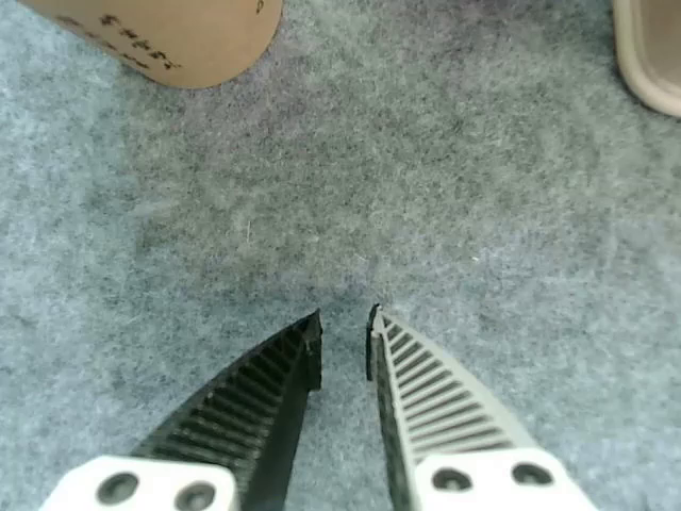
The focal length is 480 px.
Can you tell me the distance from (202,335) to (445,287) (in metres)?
0.07

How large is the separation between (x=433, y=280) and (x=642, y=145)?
0.209 ft

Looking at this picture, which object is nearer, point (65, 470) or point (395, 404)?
point (395, 404)

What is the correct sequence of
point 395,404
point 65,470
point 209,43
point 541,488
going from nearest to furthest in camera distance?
point 541,488 → point 395,404 → point 209,43 → point 65,470

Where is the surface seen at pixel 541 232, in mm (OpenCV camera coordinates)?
(53, -6, 127)

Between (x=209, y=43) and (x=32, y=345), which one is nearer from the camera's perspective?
(x=209, y=43)

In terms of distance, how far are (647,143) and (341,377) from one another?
10.1 centimetres

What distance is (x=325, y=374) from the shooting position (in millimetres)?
132

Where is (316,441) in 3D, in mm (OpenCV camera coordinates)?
(-6, 51, 132)

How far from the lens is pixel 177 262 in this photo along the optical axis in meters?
0.14

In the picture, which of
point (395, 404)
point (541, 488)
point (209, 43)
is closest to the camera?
point (541, 488)

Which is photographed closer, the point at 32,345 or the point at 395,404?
the point at 395,404

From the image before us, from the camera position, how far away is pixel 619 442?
12.3 cm

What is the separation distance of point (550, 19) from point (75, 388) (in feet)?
0.55

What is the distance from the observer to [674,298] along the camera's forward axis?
0.402ft

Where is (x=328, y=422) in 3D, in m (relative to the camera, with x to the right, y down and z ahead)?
(-0.003, 0.046, 0.132)

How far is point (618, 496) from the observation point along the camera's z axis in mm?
122

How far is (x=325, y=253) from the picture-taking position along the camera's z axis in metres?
0.13

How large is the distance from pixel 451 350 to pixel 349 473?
43mm

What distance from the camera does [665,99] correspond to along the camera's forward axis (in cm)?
12.0

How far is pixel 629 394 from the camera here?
0.12 m

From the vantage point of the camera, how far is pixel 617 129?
12.6 centimetres

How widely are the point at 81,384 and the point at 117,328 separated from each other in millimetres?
20
